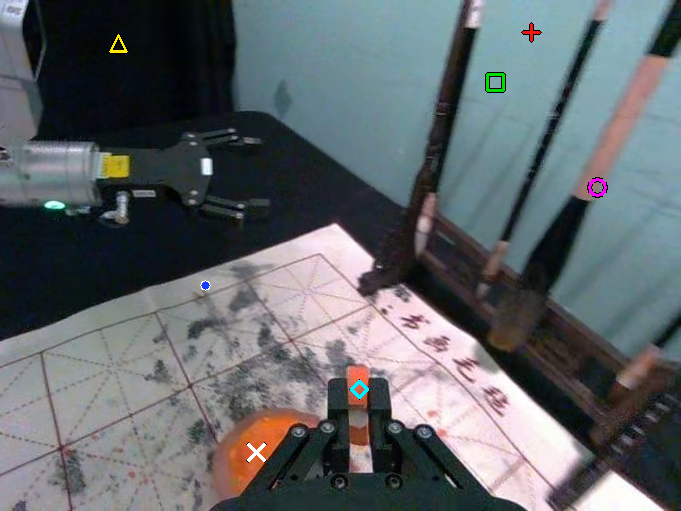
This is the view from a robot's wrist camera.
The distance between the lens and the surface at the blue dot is 45.2 centimeters.
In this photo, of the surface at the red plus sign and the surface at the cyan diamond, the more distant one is the surface at the red plus sign.
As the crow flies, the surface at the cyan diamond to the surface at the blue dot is 33.6 centimeters.
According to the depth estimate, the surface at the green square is 43.7 centimeters from the camera.
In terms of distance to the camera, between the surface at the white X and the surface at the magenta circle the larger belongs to the surface at the white X.
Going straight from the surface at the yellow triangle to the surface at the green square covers 70.3 centimeters.
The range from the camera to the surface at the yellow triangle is 77.7 centimeters.
